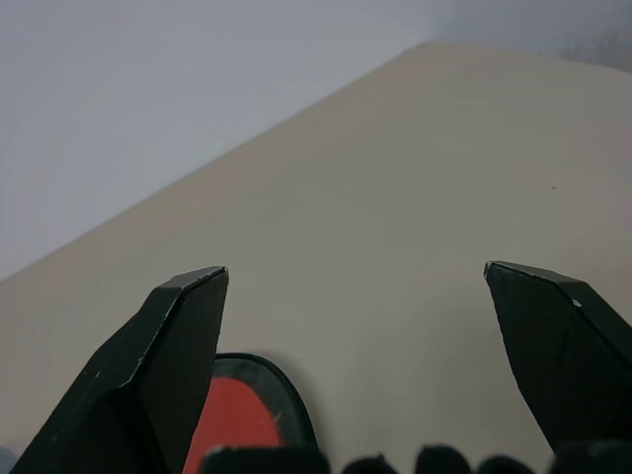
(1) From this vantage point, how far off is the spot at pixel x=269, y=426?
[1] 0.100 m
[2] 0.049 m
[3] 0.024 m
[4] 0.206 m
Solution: [4] 0.206 m
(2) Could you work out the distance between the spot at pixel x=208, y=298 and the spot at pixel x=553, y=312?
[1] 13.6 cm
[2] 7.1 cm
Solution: [2] 7.1 cm
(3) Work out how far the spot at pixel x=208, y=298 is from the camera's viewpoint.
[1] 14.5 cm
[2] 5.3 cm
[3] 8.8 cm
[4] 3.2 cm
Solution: [3] 8.8 cm
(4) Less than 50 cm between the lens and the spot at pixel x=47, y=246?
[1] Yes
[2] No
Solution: [2] No
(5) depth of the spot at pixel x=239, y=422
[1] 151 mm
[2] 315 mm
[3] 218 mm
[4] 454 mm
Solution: [3] 218 mm
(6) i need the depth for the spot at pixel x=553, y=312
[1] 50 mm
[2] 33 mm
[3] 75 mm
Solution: [3] 75 mm
